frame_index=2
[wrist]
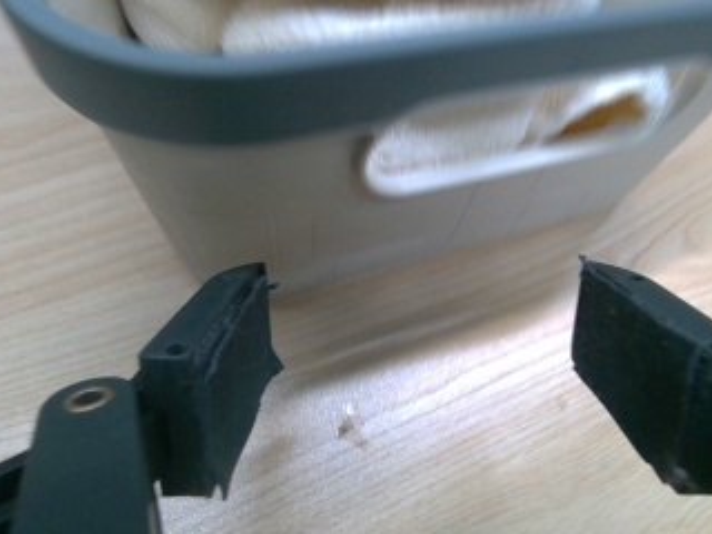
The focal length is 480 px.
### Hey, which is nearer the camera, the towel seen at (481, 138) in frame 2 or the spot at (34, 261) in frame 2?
The towel seen at (481, 138) in frame 2.

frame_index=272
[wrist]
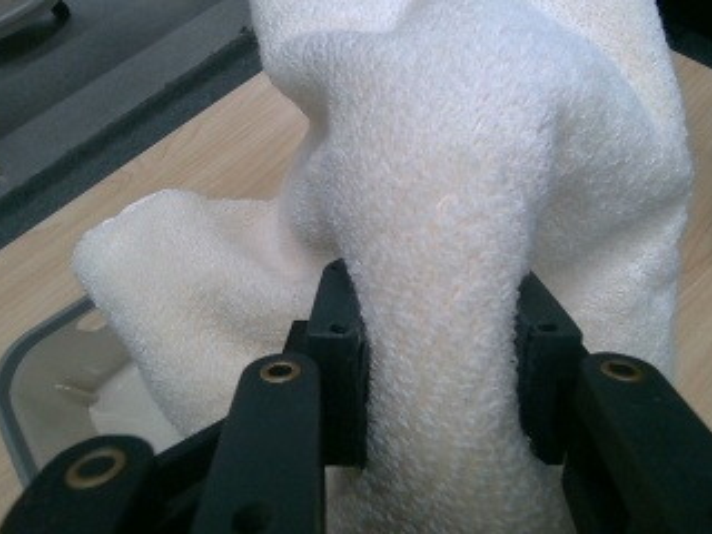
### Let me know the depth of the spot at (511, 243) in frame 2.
6.6 in.

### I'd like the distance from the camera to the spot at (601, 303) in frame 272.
4.6 in.

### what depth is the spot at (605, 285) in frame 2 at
3.4 in.

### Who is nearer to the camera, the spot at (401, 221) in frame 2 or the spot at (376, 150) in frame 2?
The spot at (376, 150) in frame 2.

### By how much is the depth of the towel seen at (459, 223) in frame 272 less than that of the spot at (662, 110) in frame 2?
1.5 in.

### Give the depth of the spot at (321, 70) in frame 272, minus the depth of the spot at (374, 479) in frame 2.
-1.1 in.

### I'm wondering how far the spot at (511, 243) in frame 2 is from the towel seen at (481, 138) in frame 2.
2.6 in.

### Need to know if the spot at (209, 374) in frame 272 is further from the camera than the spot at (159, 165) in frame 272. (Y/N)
N.

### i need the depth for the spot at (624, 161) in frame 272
3.7 in.

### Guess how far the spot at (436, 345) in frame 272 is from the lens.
3.2 in.

